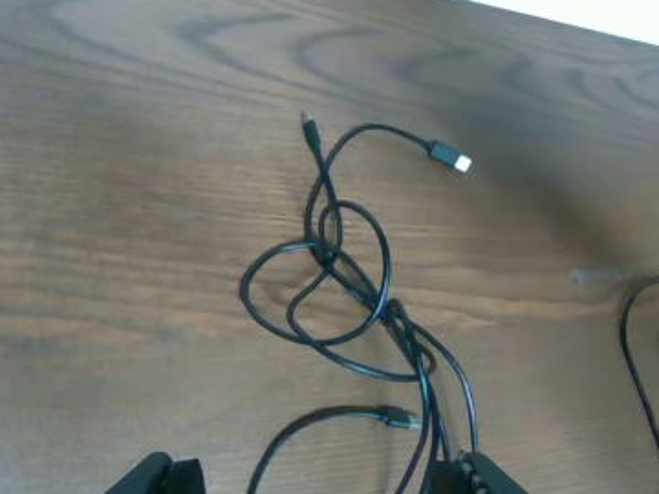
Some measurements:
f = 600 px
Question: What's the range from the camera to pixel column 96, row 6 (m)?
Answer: approx. 0.456 meters

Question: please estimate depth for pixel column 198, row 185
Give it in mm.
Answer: approx. 439 millimeters

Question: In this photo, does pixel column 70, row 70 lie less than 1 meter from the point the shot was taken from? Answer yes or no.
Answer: yes

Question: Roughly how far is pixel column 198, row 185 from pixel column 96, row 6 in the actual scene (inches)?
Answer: approx. 6.3 inches

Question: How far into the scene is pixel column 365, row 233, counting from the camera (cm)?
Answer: approx. 48.5 centimeters

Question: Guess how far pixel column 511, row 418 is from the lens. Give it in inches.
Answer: approx. 18.9 inches

